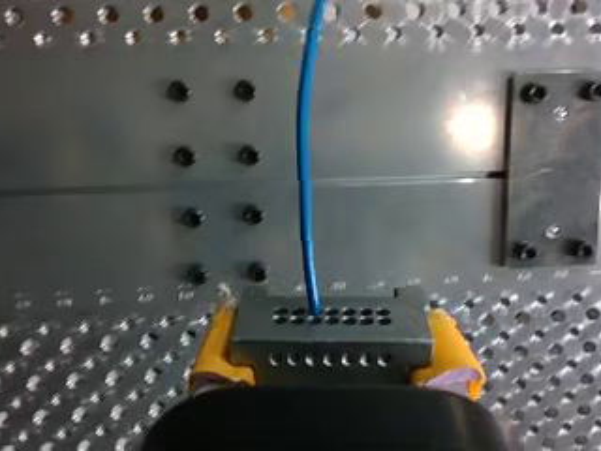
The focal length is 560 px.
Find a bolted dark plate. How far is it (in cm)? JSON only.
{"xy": [553, 170], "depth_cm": 28.8}
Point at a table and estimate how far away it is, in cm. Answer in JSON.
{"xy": [40, 395], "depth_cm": 29.7}
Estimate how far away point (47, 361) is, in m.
0.292
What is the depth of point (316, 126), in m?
0.275
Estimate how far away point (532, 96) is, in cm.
27.4
